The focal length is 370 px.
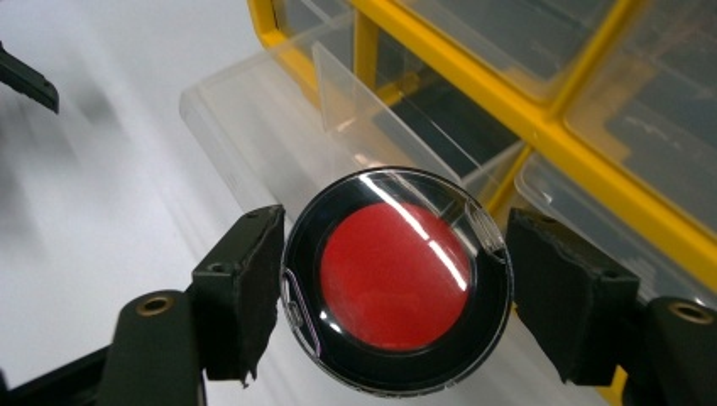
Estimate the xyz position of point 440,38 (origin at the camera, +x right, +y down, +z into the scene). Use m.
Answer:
(0.039, -0.077, 0.171)

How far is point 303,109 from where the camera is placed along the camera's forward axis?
30.1 cm

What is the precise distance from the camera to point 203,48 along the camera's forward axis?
0.34 metres

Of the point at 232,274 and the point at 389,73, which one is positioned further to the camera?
the point at 389,73

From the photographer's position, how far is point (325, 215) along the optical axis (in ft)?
0.28

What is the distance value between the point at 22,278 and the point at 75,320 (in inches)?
1.97

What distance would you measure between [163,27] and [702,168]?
410mm

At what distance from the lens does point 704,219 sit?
11.7 centimetres

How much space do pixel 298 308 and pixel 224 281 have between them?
0.02 meters

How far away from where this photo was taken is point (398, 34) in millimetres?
185

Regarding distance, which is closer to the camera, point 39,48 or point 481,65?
point 481,65

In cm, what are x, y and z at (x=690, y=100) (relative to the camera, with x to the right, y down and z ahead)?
(9.7, -3.0, 10.7)

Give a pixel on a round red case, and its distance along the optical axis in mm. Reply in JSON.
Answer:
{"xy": [396, 279], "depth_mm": 81}

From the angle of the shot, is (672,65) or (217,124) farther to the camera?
(217,124)

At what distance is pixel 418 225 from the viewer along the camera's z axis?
8.5 cm

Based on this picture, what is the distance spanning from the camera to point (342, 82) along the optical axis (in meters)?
0.21

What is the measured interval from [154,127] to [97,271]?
4.70 inches

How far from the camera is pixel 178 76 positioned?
32.0 centimetres
